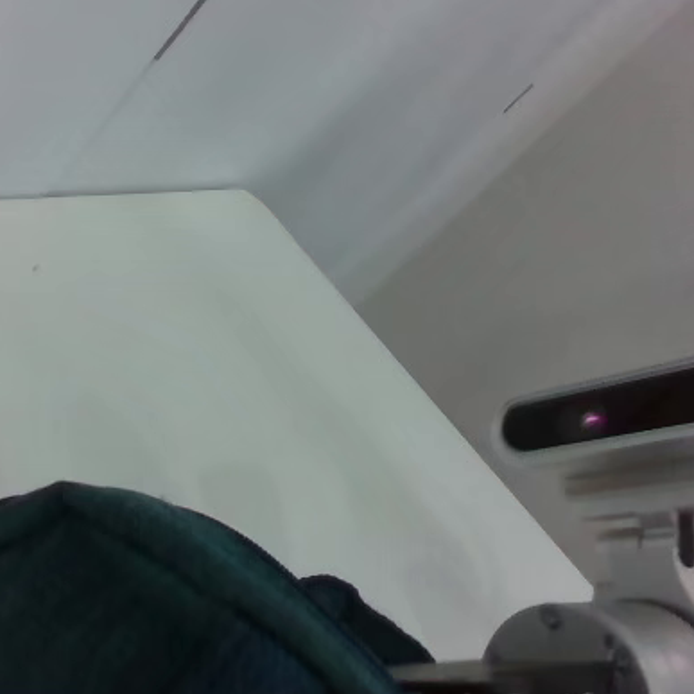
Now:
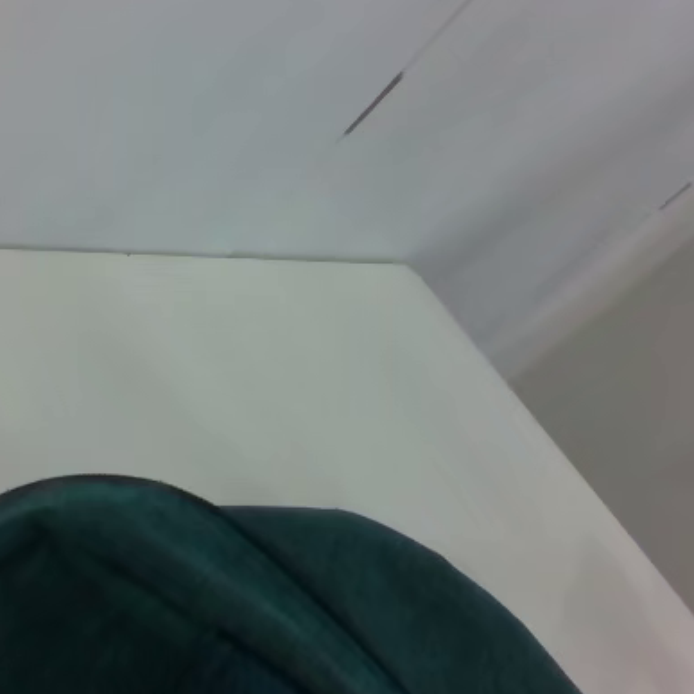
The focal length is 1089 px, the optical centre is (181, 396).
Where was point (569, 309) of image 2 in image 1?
[423, 216]
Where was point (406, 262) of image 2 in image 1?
[243, 186]
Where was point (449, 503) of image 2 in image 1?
[288, 438]
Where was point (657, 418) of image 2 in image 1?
[513, 318]
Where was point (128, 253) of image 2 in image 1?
out of view
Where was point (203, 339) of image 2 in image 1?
[15, 291]
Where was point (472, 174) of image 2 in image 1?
[302, 93]
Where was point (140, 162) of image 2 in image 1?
out of view
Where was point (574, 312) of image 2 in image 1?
[430, 219]
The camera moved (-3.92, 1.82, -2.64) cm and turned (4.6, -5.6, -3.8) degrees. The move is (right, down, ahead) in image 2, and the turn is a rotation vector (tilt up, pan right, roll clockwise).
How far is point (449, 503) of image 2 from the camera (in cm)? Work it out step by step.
Same point in image 1: (288, 438)
Lens distortion: small
Without the rotation = (288, 438) rotated by (-4.6, 5.6, 3.8) degrees = (392, 538)
Disparity in x = 392 - 449 = -57 px
Pixels from centre = 392 - 181 = 211 px
Depth = (focal length * move right - pixels from centre * move ahead) / disparity = (1089 * (-3.92) - 211 * (-2.64)) / (-57) = (-4268.88 - (-557.04)) / (-57) = -3711.84 / (-57) = 65.1 cm
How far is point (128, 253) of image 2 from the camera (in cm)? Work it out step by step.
Same point in image 1: out of view, so can't triangulate
Depth: about 59.1 cm
